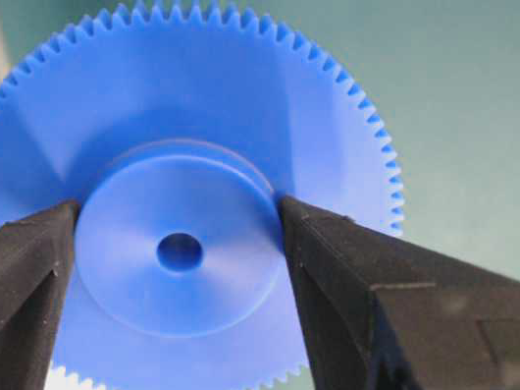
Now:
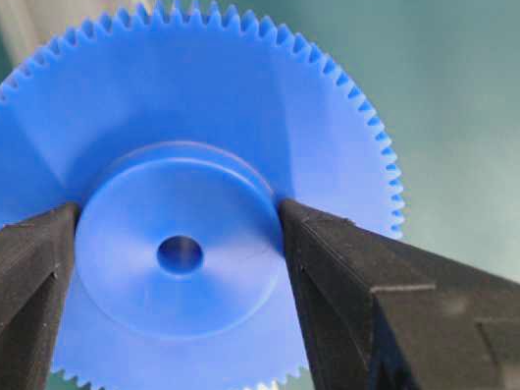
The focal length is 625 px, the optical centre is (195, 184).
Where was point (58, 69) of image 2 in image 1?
moved
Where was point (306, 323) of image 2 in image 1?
on the gripper
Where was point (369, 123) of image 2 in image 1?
moved
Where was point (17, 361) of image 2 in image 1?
on the gripper
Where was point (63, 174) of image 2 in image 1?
moved
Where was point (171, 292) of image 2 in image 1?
moved
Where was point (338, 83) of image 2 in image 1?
moved
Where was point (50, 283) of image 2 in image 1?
on the gripper
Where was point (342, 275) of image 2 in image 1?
on the gripper
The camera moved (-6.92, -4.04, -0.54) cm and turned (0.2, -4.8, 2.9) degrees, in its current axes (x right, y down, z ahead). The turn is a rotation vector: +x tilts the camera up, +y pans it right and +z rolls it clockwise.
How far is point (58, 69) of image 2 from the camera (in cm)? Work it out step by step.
In image 1: it moved, so can't triangulate
Estimated depth ≈ 15.3 cm
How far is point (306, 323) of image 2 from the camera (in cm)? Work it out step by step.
In image 1: it moves with the camera, so can't triangulate
Estimated depth ≈ 14.0 cm
